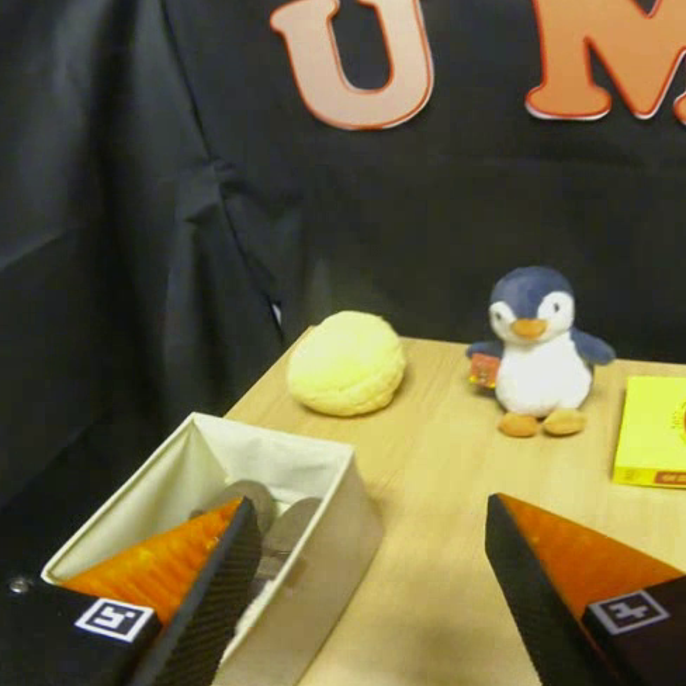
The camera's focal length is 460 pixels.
the penguin plush at (550, 354) distance from lens	51.4 cm
the yellow bun-shaped plush at (343, 373)_width	14.8 cm
the yellow bun-shaped plush at (343, 373) camera range	58.8 cm
